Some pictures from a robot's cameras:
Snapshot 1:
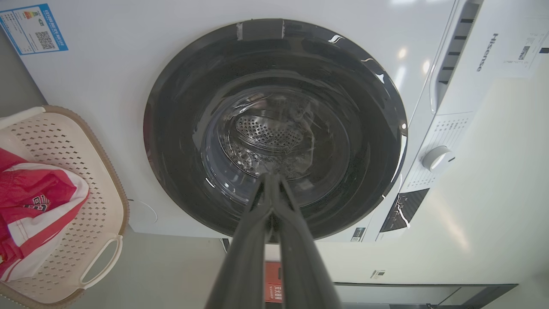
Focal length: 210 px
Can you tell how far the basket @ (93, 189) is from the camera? Somewhere near 44.9 centimeters.
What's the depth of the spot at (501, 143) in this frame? Its depth is about 45.5 centimeters.
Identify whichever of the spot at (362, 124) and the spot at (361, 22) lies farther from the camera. The spot at (362, 124), I'd say.
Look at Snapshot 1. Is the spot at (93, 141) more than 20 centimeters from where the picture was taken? yes
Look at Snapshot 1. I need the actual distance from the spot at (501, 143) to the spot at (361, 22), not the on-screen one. ~45.8 centimeters
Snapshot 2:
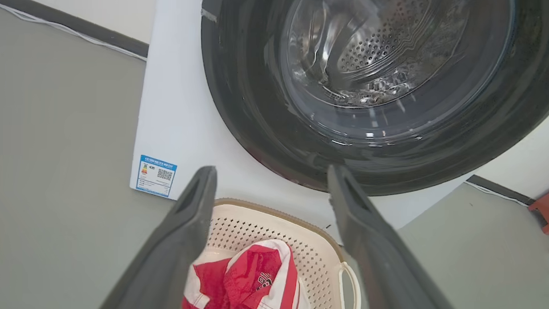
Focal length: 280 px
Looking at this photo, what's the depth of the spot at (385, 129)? It's about 46.9 centimeters away.
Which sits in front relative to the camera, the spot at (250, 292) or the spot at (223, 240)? The spot at (250, 292), it seems.
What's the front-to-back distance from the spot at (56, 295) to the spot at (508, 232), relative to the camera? The spot at (508, 232) is 74.8 centimeters farther back.
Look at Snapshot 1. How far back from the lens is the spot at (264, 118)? Depth: 41.6 centimeters.
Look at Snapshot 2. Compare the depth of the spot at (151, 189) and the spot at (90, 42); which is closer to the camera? The spot at (151, 189) is nearer.
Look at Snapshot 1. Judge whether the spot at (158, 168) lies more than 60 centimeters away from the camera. no
